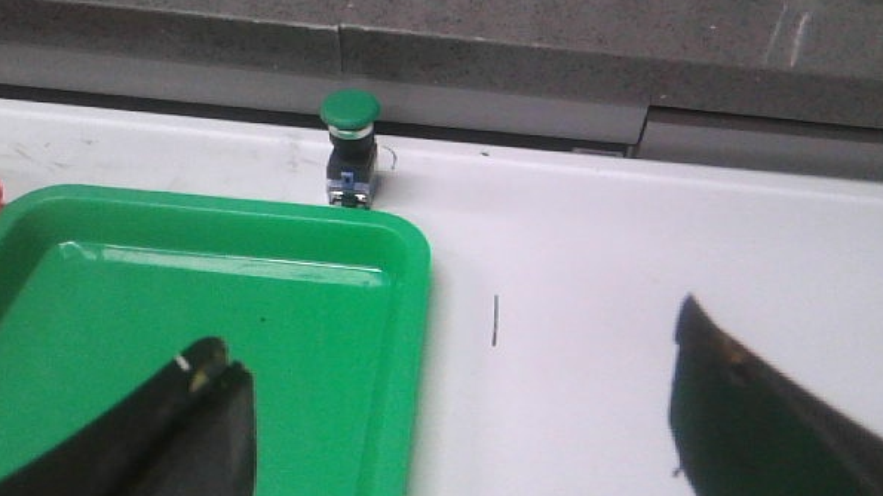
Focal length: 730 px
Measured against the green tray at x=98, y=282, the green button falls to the right in the image.
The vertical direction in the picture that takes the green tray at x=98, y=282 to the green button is up.
